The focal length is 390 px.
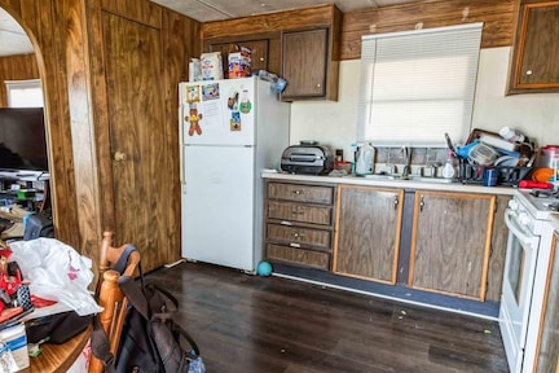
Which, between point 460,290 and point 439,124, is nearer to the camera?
point 460,290

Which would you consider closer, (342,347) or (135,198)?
(342,347)

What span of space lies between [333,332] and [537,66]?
2.32 meters

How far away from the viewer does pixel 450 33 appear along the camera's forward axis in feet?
10.9

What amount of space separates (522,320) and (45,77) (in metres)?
3.29

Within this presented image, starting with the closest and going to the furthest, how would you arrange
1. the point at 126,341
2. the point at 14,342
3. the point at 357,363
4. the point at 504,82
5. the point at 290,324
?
the point at 14,342 → the point at 126,341 → the point at 357,363 → the point at 290,324 → the point at 504,82

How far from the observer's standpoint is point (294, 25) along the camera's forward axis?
3547 millimetres

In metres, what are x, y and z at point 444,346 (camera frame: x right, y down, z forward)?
(1.01, 0.99, 2.44)

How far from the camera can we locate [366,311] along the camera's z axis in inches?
113

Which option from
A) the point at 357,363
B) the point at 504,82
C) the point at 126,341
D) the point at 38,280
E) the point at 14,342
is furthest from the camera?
the point at 504,82

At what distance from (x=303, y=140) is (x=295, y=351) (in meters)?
2.14

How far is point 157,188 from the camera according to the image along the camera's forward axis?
350 centimetres

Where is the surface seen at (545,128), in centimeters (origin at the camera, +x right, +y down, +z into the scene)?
(200, -43, 315)

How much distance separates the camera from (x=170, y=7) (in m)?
3.43

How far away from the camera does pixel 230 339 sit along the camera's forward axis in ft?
7.79

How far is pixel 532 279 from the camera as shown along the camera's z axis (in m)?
1.95

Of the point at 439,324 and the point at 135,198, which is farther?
the point at 135,198

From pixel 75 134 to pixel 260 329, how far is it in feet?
6.51

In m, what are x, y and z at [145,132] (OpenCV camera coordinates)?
(-1.17, -0.46, 3.32)

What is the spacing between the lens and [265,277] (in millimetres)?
3467

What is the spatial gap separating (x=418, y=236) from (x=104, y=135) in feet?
8.21

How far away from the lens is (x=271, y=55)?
3675 millimetres

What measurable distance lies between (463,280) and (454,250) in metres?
0.22
